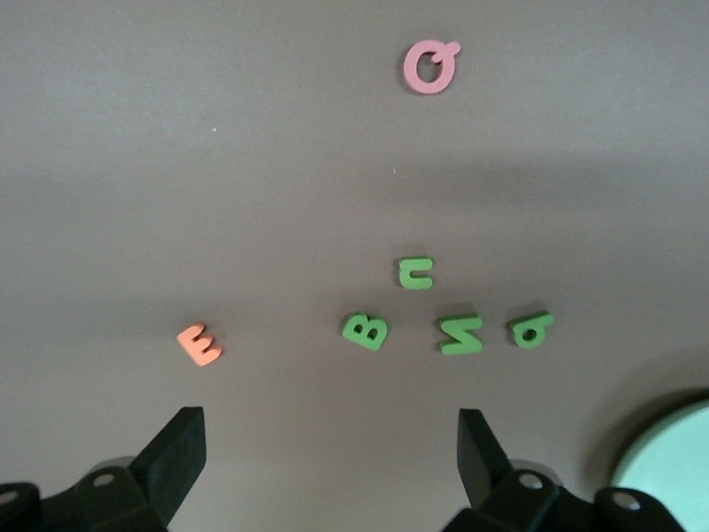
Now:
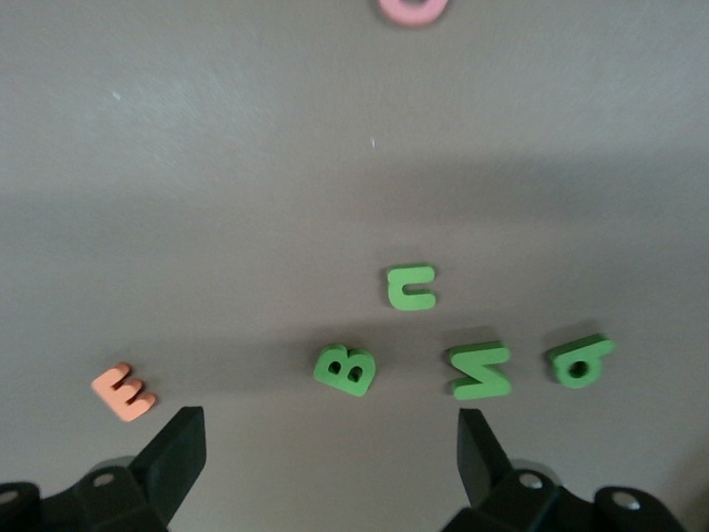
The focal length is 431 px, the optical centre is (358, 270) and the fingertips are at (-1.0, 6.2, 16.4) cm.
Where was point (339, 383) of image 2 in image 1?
[361, 340]
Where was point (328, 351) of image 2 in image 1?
[354, 317]
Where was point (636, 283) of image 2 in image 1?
[572, 274]
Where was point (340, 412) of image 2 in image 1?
[359, 362]
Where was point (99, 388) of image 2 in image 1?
[182, 340]
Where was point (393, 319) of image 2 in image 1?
[402, 295]
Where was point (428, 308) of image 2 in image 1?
[426, 288]
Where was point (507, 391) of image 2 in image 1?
[479, 349]
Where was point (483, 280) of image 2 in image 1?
[466, 269]
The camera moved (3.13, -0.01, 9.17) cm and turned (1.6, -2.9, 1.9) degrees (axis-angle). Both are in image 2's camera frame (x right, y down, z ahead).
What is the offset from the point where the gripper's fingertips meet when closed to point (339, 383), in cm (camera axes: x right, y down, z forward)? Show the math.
In image 1: (361, 340)
Lens distortion: small
Corrected for the turn = (361, 340) rotated by (-1.6, 2.9, -1.9) degrees = (385, 352)
Shift in x = 385 - 339 = 46 px
Pixels from centre = 385 - 358 = 27 px
Depth = (focal length × move right - pixels from centre × move ahead) / shift = (431 × 3.13 - 27 × 9.17) / 46 = (1349.03 - 247.59) / 46 = 1101.44 / 46 = 23.9 cm
Right of the camera = (x - centre x) × depth / focal length = (339 - 358) × 23.9 / 431 = -1.1 cm
Down from the camera = (y - centre y) × depth / focal length = (383 - 270) × 23.9 / 431 = 6.3 cm
Offset = (right, down, depth) - fingertips = (-1.1, 6.3, 23.9) - (-1.0, 6.2, 16.4) = (-0.1, 0.1, 7.5) cm
Between the fingers? no
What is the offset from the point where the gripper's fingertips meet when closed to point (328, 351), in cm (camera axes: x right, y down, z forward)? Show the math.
In image 1: (354, 317)
Lens distortion: small
Corrected for the turn = (354, 317) rotated by (-1.6, 2.9, -1.9) degrees = (378, 329)
Shift in x = 378 - 328 = 50 px
Pixels from centre = 378 - 358 = 20 px
Depth = (focal length × move right - pixels from centre × move ahead) / shift = (431 × 3.13 - 20 × 9.17) / 50 = (1349.03 - 183.4) / 50 = 1165.63 / 50 = 23.3 cm
Right of the camera = (x - centre x) × depth / focal length = (328 - 358) × 23.3 / 431 = -1.6 cm
Down from the camera = (y - centre y) × depth / focal length = (351 - 270) × 23.3 / 431 = 4.4 cm
Offset = (right, down, depth) - fingertips = (-1.6, 4.4, 23.3) - (-1.0, 6.2, 16.4) = (-0.6, -1.8, 6.9) cm
Between the fingers? no
